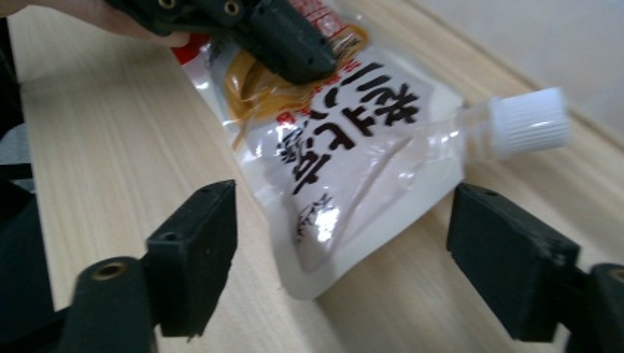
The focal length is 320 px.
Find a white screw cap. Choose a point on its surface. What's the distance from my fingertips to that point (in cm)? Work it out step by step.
Where the fingertips would meet: pixel (337, 195), depth ≈ 11.2 cm
White screw cap: pixel (529, 115), depth ≈ 9.5 cm
Ahead = object depth − fingertip depth = 9.5 − 11.2 = -1.7 cm
Right of the fingertips ≈ 5.6 cm
Down from the fingertips ≈ -2.5 cm
Total distance = √(ahead² + right² + down²) = √((-1.7)² + 5.6² + (-2.5)²) = 6.4 cm
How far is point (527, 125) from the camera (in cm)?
9.5
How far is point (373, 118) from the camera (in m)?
0.12
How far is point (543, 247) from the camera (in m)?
0.06
